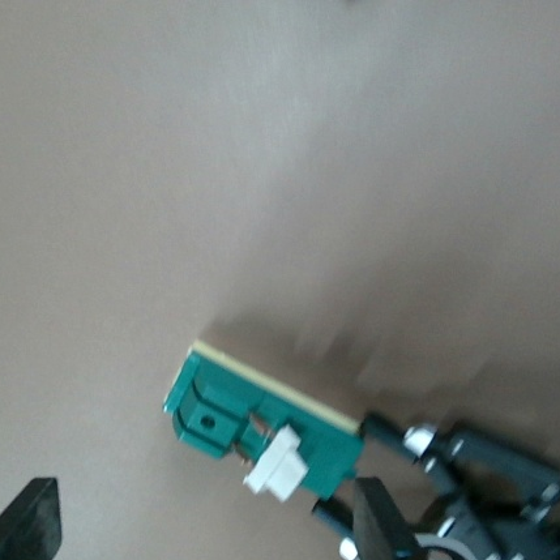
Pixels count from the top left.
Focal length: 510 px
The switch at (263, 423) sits 129 mm from the gripper's fingertips.
